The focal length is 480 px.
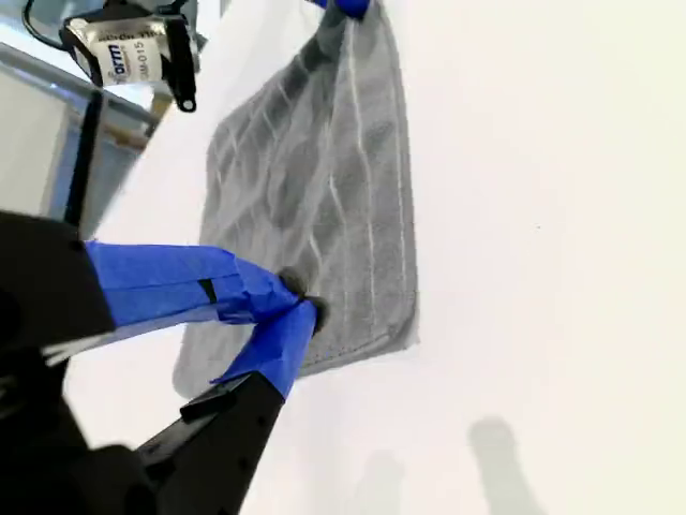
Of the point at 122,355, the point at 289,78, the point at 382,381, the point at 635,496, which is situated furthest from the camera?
the point at 122,355

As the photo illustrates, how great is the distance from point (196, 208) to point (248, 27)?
0.180 meters

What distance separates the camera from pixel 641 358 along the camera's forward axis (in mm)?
155

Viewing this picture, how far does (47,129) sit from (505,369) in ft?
5.407

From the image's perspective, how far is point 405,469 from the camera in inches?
8.60

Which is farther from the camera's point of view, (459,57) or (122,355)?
(122,355)

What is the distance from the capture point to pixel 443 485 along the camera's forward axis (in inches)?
7.98

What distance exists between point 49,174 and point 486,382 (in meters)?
1.581

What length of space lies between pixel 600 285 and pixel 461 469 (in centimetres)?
9.1

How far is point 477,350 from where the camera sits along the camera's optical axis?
201mm

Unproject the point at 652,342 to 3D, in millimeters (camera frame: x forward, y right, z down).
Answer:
(153, 96, 27)

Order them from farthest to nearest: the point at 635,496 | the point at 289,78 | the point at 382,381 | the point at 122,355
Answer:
1. the point at 122,355
2. the point at 289,78
3. the point at 382,381
4. the point at 635,496

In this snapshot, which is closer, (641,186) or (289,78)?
(641,186)

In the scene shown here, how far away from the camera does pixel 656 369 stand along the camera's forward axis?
15.2 centimetres

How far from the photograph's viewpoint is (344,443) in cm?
24.8

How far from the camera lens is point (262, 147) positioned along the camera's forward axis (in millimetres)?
374

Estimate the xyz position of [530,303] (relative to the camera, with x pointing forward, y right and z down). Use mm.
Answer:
(187, 71, 18)

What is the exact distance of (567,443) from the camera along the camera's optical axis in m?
0.168

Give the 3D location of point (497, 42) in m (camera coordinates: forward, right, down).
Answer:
(0.227, 0.070, -0.100)

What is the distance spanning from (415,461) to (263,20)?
1.287 feet

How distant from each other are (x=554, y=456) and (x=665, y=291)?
0.067m

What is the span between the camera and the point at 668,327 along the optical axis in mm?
151
